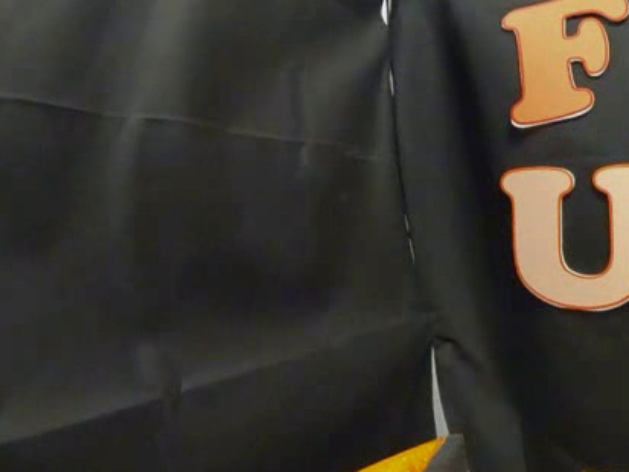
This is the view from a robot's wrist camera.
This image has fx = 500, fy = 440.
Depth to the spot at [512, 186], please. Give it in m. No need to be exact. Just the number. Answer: 0.94
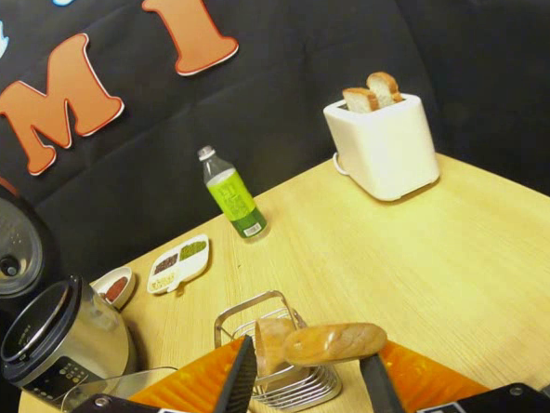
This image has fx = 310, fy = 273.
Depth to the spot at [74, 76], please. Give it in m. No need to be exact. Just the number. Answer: 0.58
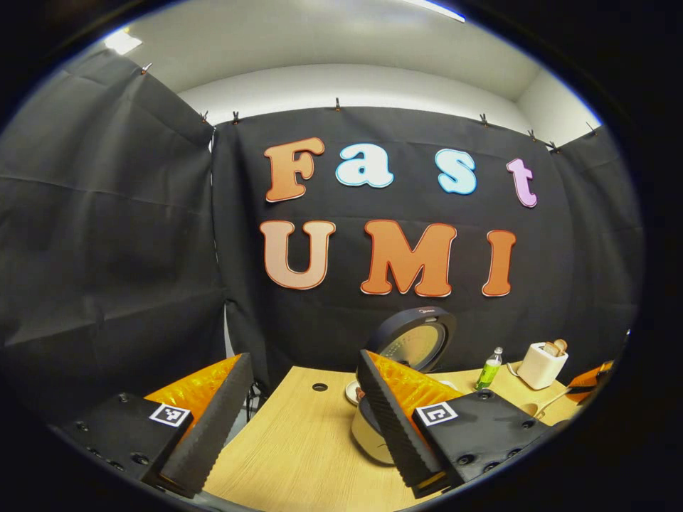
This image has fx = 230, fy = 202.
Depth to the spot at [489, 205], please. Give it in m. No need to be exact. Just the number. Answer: 0.83
